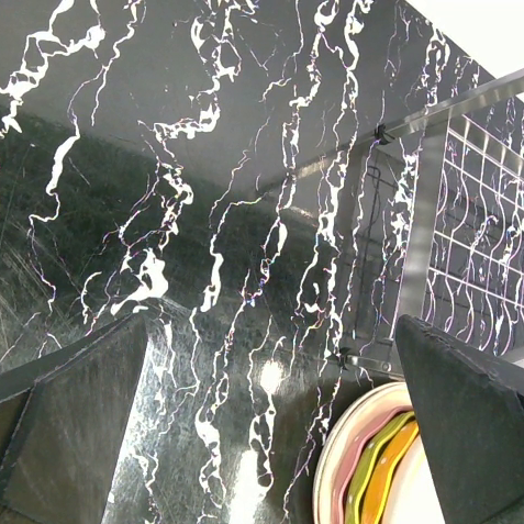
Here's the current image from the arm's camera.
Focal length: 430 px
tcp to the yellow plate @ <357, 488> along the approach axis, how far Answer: 1.3 centimeters
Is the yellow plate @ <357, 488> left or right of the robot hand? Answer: right
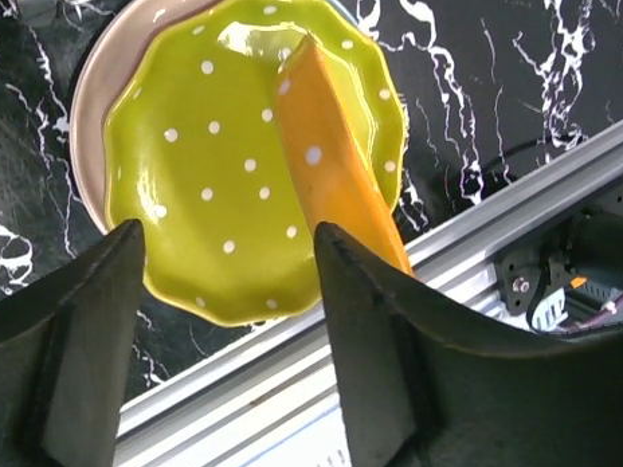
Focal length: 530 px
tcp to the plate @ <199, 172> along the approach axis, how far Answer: 10.7 centimeters
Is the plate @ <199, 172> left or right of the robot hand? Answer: left
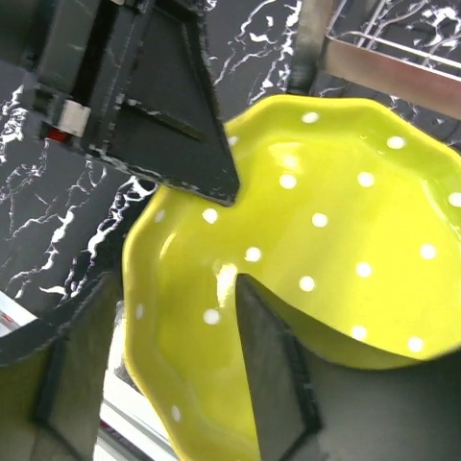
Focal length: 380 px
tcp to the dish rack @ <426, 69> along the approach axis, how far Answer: 13.0 centimeters
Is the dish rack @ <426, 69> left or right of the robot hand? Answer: right
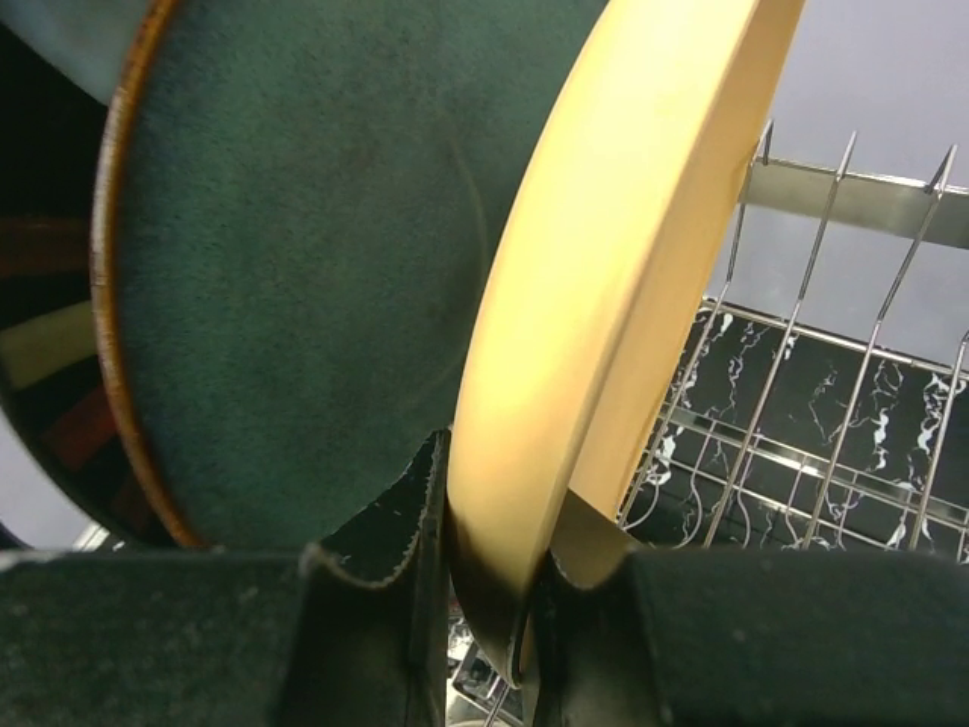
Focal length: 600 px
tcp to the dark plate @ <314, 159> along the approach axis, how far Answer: 3.8 centimeters
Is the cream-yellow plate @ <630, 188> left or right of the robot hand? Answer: right
